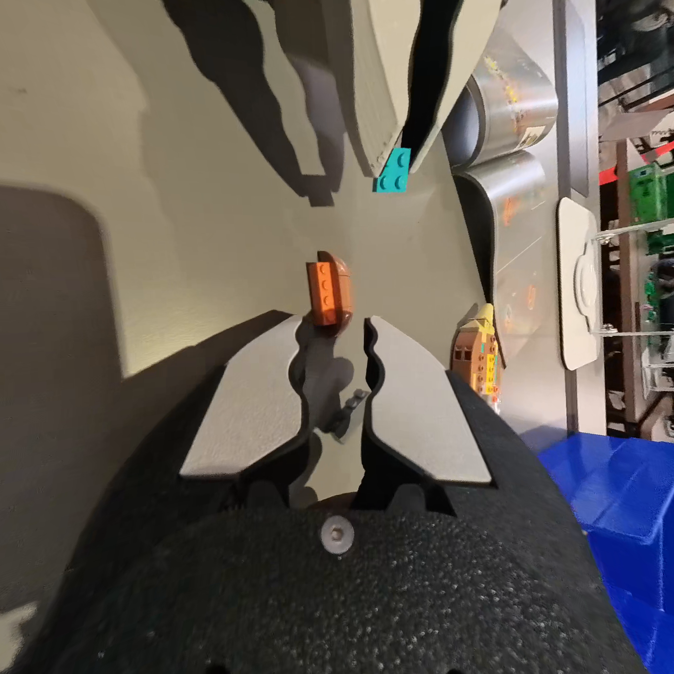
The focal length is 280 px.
**Depth check: is pixel (x=293, y=466) in front of pixel (x=627, y=351) from the camera's point of view? True or false?**
True.

**What's the 3D distance pixel (x=62, y=622) to pixel (x=569, y=254)? Use cm.**
The distance is about 50.4 centimetres.

**Now find how far pixel (x=293, y=466) is from pixel (x=627, y=351). Use cm.**
Somewhere around 169.5 centimetres.

